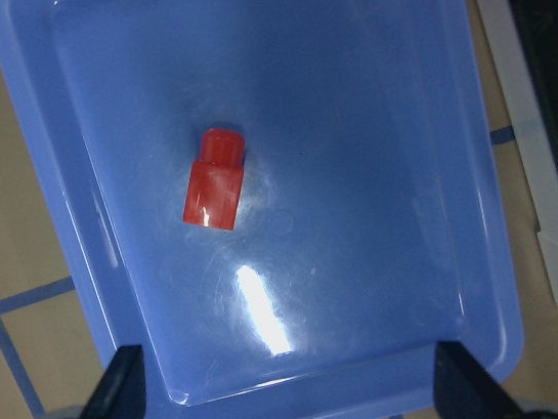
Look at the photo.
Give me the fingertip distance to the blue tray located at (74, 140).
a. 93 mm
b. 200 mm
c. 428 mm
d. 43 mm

b

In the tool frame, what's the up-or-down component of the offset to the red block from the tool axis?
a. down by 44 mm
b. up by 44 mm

b

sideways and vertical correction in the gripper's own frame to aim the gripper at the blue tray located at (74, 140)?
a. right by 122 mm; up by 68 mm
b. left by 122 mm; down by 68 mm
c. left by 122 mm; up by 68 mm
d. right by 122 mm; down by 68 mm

c

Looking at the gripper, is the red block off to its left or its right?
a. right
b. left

b

